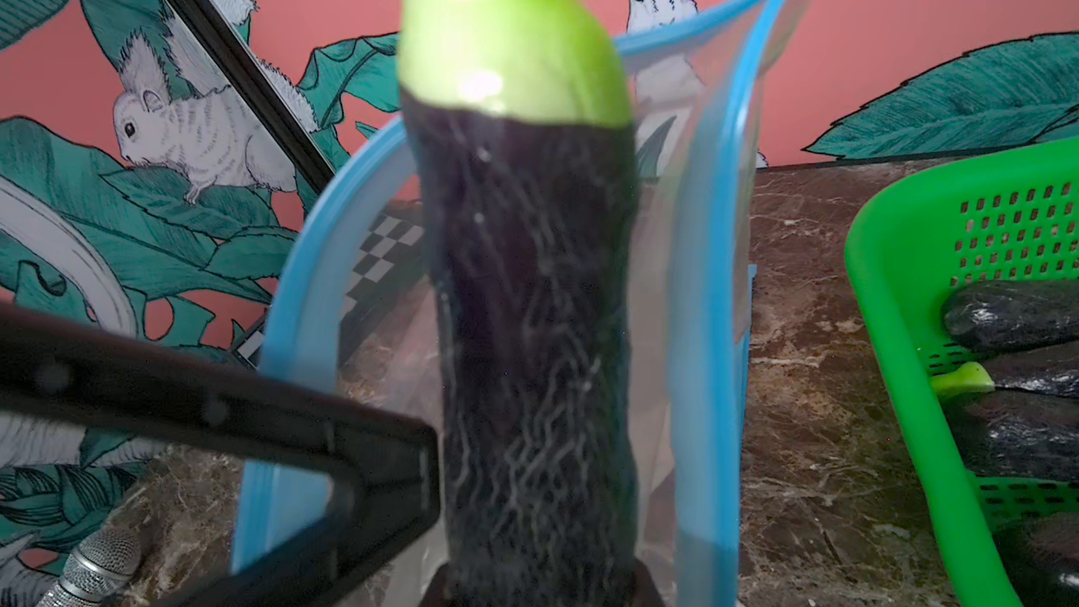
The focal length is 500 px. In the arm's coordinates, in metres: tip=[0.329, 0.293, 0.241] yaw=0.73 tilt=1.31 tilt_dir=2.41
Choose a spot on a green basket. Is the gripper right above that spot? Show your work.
Green basket: pixel (1066, 190)
Going straight down, the gripper lands at: (535, 582)
Gap right in the picture ≈ 0.250 m
Gap up in the picture ≈ 0.199 m
Picture right, in the arm's axes = (cos(yaw), sin(yaw)) = (cos(0.73), sin(0.73)) = (0.745, 0.667)
Picture up, in the arm's axes = (-sin(yaw), cos(yaw)) = (-0.667, 0.745)
Move = gap right × picture right + gap up × picture up = 0.250 × (0.745, 0.667) + 0.199 × (-0.667, 0.745) = (0.054, 0.315) m
Goal = tip + move = (0.329, 0.293) + (0.054, 0.315) = (0.383, 0.608) m
Length of the move = √(0.054² + 0.315²) = 0.320 m
Lined up (within 0.02 m)? 0.320 ≥ 0.02, so no
